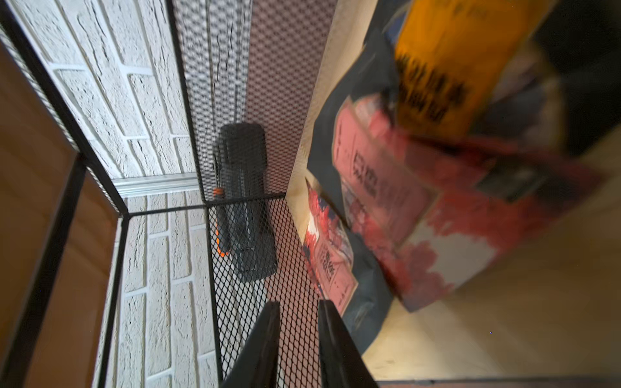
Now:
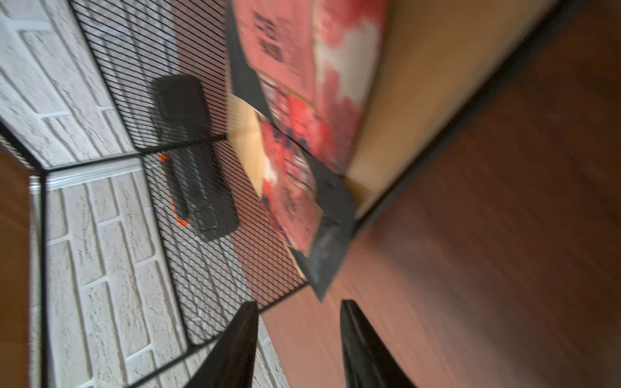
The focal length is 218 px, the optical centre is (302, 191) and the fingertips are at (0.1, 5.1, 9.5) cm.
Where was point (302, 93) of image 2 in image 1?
[386, 228]
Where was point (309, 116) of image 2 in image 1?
[387, 246]
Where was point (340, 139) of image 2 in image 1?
[416, 291]
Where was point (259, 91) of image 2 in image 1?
[338, 186]
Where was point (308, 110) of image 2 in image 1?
[388, 242]
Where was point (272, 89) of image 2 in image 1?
[352, 196]
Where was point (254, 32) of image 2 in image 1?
[351, 159]
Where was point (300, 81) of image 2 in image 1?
[387, 221]
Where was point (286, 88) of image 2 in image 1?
[368, 210]
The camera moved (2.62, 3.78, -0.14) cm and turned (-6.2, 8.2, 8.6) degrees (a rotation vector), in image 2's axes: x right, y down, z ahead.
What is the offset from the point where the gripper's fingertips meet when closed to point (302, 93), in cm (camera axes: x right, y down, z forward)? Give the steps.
Match in image 1: (386, 228)
Lens distortion: small, but non-square pixels can throw off triangulation
Depth: about 9.0 cm
Right of the camera: about 0.0 cm
Down from the camera: about -3.8 cm
From the fingertips = (right, down, depth) - fingertips = (0.0, -3.8, 9.0) - (0.1, 5.1, 9.5) = (-0.1, -8.9, -0.5) cm
Between the fingers? no
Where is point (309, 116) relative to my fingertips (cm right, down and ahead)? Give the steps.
Match in image 1: (387, 246)
Lens distortion: small, but non-square pixels can throw off triangulation
Depth: about 9.4 cm
Right of the camera: about 0.3 cm
Down from the camera: about -3.0 cm
From the fingertips = (right, down, depth) - fingertips = (0.3, -3.0, 9.4) - (0.1, 5.1, 9.5) = (0.2, -8.1, -0.1) cm
Between the fingers? no
